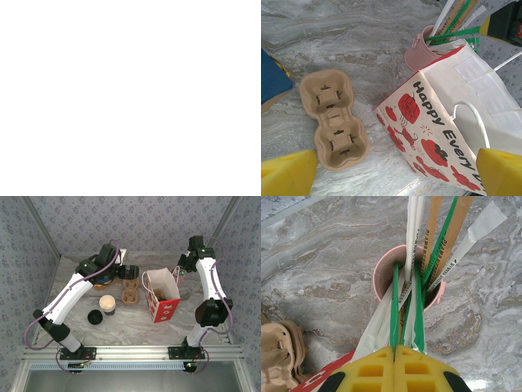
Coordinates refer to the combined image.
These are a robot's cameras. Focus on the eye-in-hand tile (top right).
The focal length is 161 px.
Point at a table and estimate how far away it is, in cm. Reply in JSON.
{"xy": [342, 32], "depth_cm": 46.7}
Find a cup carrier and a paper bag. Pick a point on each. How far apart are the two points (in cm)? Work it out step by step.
Cup carrier: at (334, 118), depth ≈ 33.5 cm
Paper bag: at (432, 122), depth ≈ 22.6 cm
Offset across the image ≈ 17.9 cm
Depth offset = 33.5 − 22.6 = 10.9 cm
Straight-line distance = √(offset across the image² + depth offset²) = √(17.9² + 10.9²) = 21.0 cm
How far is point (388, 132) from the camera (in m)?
0.407
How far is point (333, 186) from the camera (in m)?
0.355
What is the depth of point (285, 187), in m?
0.069
